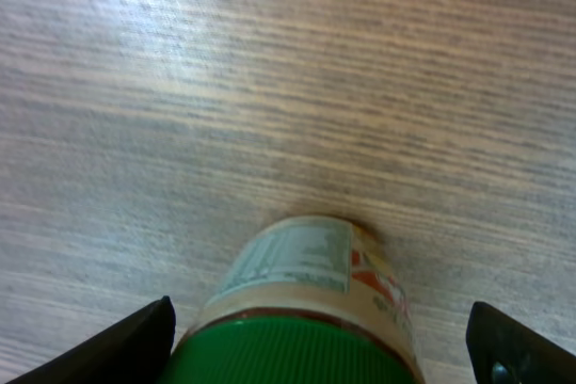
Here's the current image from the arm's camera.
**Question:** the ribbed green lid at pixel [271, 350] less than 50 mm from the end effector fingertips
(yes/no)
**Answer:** yes

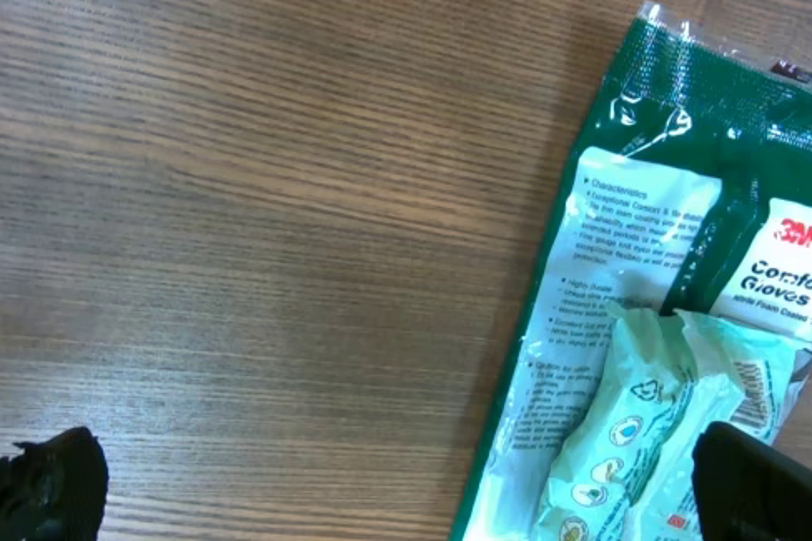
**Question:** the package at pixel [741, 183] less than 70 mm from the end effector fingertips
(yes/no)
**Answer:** no

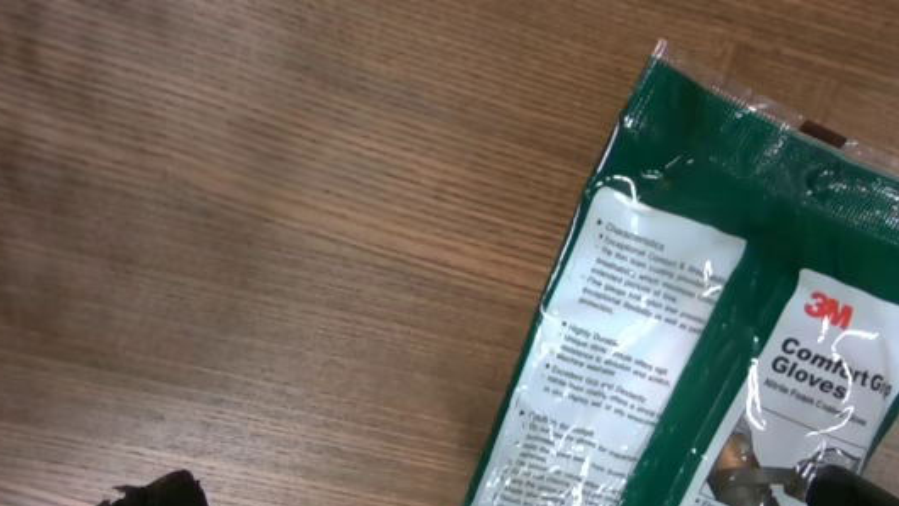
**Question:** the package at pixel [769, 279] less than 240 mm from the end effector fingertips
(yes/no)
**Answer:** yes

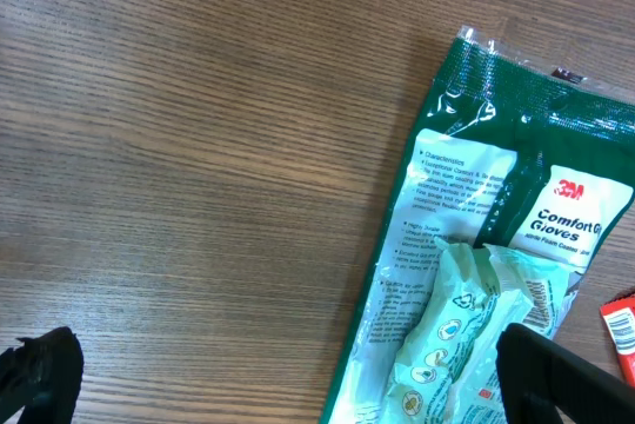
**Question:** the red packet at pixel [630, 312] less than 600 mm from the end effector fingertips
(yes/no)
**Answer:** yes

